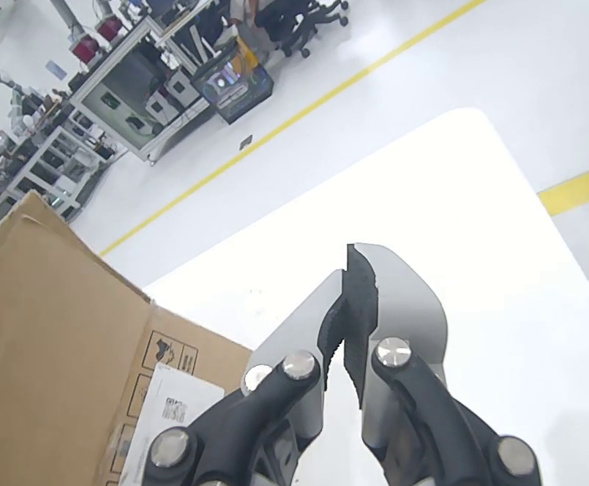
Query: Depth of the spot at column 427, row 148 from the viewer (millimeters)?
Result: 446
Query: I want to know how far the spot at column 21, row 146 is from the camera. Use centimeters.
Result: 483.8
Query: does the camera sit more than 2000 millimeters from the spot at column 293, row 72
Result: Yes.
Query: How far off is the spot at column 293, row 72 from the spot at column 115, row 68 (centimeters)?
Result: 172.6
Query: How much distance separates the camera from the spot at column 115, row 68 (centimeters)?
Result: 348.6
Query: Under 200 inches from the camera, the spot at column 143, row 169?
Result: Yes.
